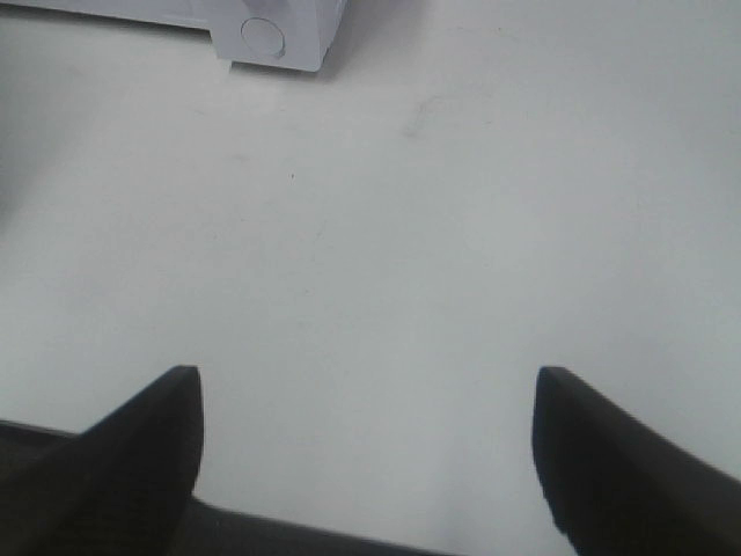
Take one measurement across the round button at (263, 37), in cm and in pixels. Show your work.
True size: about 3.5 cm
Edge pixels: (243, 37), (284, 37)
Apparent size = 284 - 243 = 41 px
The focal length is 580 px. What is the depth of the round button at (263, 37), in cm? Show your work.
Distance from the camera = focal length * true size / apparent size = 580 * 3.5 / 41 = 49.5 cm
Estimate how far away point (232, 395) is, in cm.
36.0
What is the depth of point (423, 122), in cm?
48.9
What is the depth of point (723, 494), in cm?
7.5
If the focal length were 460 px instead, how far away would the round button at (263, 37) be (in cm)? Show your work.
Distance from the camera = focal length * true size / apparent size = 460 * 3.5 / 41 = 39.3 cm
